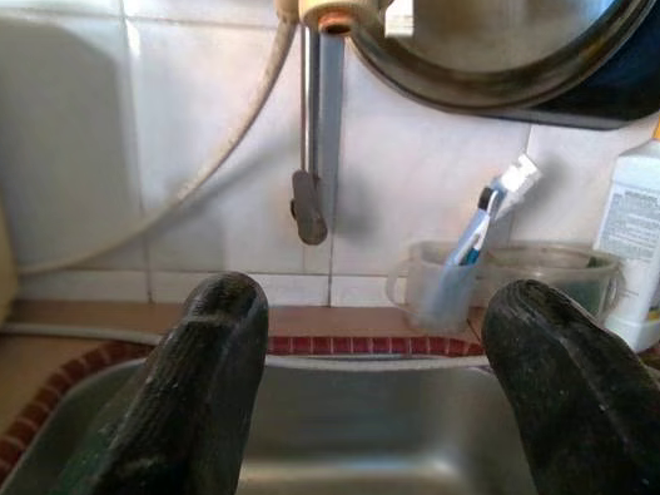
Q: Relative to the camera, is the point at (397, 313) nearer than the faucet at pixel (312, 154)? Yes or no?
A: No.
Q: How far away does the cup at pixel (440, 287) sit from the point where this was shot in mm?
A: The depth is 478 millimetres.
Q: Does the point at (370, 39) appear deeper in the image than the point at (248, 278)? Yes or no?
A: Yes.
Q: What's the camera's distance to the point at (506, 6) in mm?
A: About 386 millimetres.
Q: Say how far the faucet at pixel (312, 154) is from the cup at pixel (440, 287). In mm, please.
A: About 173 millimetres apart.
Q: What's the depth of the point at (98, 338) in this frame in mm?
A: Around 457 millimetres.
